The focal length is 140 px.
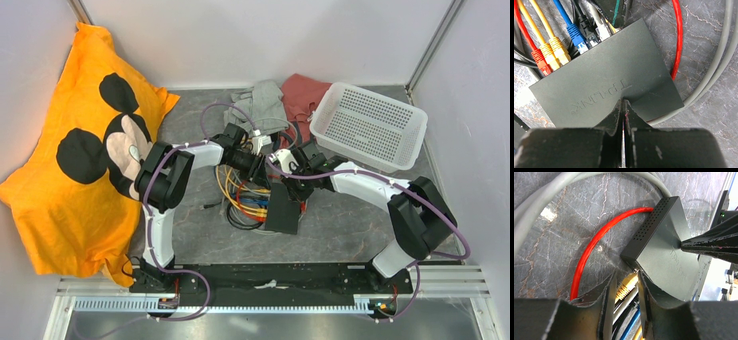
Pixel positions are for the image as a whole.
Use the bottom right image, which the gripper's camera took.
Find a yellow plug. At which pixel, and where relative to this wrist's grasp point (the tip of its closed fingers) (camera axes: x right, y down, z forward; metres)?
(627, 289), offset (0.001, 0.018, 0.002)

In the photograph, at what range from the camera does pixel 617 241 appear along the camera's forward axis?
5.90 inches

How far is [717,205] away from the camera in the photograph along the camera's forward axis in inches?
16.01

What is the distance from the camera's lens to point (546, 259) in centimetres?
10.2

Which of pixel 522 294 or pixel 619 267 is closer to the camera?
pixel 522 294

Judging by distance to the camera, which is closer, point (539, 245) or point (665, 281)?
point (539, 245)

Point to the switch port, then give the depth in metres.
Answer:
(635,271), 0.160 metres

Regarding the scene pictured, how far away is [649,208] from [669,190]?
64 mm

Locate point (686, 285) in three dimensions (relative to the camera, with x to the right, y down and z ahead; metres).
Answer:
(0.101, 0.051, 0.236)

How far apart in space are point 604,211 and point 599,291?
3.11 inches

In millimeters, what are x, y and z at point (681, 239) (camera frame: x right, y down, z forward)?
(74, -24, 190)

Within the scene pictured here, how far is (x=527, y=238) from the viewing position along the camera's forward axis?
91 millimetres

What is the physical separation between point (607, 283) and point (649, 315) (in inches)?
1.91

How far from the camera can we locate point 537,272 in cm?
9.9

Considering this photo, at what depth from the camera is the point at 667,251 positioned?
0.171 m

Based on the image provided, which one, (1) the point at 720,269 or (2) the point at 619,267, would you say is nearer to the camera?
(2) the point at 619,267

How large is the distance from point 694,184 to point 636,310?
26.2 centimetres

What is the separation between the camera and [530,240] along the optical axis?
0.305 feet

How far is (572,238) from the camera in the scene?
0.371ft
